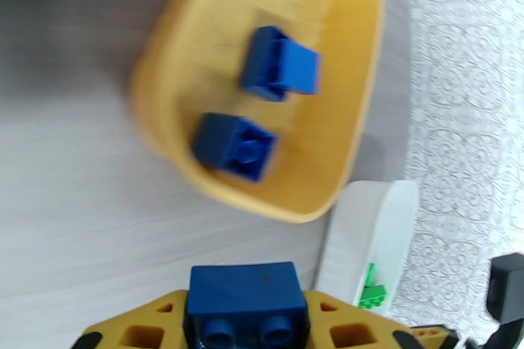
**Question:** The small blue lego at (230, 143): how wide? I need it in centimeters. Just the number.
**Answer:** 3.1

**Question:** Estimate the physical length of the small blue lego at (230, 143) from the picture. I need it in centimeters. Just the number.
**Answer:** 4.8

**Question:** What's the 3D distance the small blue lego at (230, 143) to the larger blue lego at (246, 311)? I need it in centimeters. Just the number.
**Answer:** 11.6

